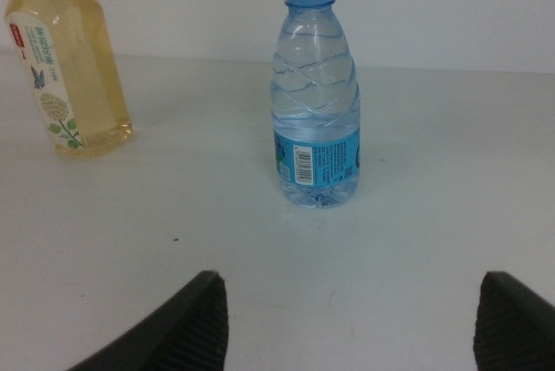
The gripper is lined up with the tall yellow bottle once it moves 22.1 cm left and 0.3 cm up.
The remaining forward travel before the fingers are even with the tall yellow bottle is 31.6 cm.
